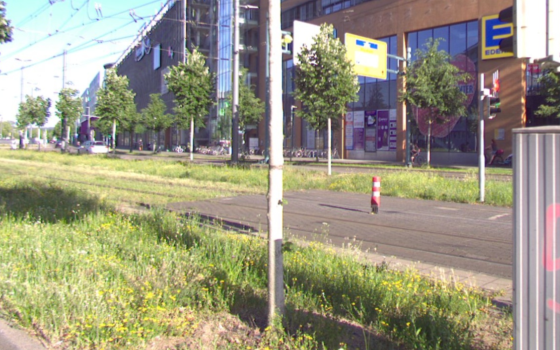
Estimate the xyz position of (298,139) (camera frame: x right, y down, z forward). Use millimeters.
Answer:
(1995, -3607, 52850)

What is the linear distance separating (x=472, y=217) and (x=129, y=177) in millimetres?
17768

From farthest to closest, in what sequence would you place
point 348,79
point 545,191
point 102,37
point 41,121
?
point 41,121, point 102,37, point 348,79, point 545,191

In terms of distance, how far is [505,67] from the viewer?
3247cm

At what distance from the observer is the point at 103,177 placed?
83.2 feet

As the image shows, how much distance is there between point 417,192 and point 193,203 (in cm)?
657

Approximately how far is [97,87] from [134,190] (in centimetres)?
2230

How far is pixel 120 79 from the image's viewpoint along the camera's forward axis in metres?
37.7

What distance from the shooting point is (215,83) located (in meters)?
29.0

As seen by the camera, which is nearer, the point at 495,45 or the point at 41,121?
the point at 495,45

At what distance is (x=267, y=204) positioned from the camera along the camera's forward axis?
43.7 feet

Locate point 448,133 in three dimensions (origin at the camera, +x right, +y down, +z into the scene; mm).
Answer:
(12784, -3024, 36697)

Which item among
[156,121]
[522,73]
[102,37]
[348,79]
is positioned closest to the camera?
[348,79]

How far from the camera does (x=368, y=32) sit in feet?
140

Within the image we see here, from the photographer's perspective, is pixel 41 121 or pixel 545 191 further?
pixel 41 121

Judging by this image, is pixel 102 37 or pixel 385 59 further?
pixel 385 59

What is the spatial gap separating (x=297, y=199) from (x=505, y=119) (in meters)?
23.9

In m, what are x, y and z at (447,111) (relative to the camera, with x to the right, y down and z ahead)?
(10.22, -3.71, 29.40)

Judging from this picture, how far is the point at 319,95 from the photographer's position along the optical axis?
798 inches

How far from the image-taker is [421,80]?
2793 cm

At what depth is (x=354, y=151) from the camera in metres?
45.4

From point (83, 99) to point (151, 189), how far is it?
1273 inches

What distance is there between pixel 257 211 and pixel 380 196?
15.6ft
